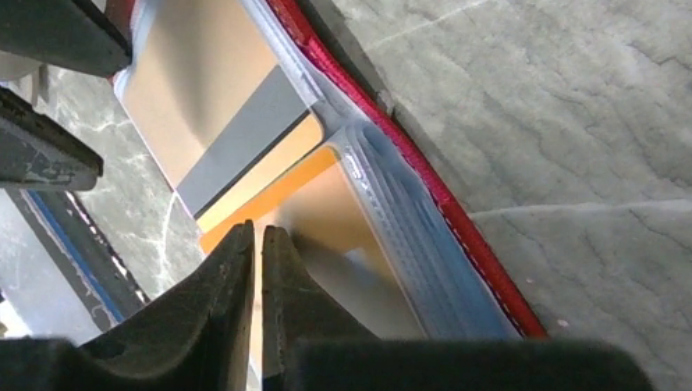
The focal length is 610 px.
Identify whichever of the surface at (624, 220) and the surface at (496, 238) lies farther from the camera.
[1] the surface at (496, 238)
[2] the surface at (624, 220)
[1]
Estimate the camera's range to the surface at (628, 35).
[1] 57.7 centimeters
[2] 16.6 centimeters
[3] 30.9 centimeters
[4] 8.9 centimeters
[4]
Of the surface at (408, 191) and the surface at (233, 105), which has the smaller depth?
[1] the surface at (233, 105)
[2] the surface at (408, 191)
[2]
